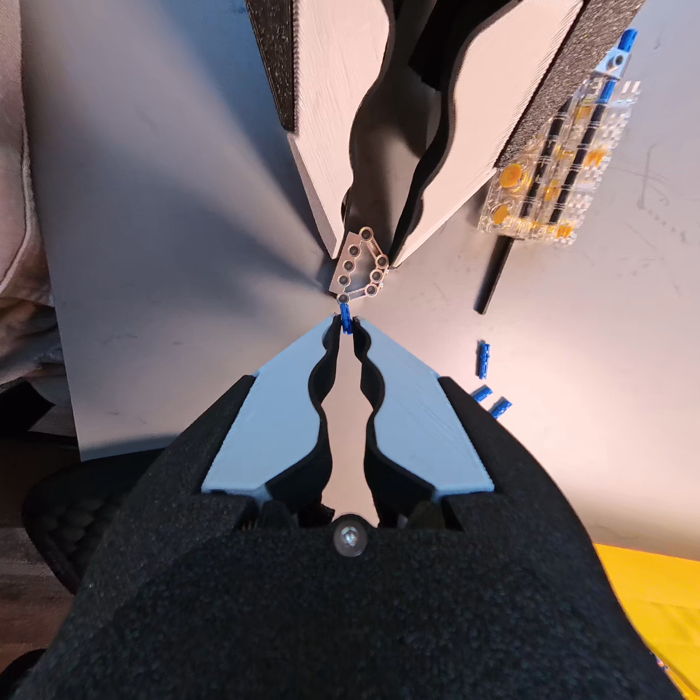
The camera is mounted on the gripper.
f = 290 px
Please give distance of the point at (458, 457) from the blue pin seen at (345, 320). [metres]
About 0.089 m.

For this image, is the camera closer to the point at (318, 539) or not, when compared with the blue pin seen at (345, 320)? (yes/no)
Yes.

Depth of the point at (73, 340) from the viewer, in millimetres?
About 165 mm.

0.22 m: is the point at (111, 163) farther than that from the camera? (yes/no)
No.

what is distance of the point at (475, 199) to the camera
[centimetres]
About 15.6 cm.

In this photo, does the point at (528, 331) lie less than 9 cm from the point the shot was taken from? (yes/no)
No.

